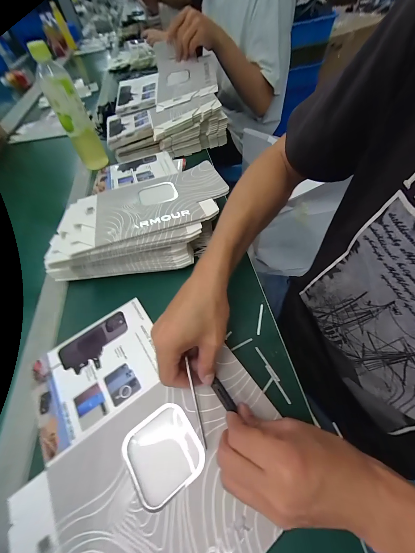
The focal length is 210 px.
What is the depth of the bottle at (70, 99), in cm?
45.5
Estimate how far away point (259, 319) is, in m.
0.28
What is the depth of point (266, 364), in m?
0.25
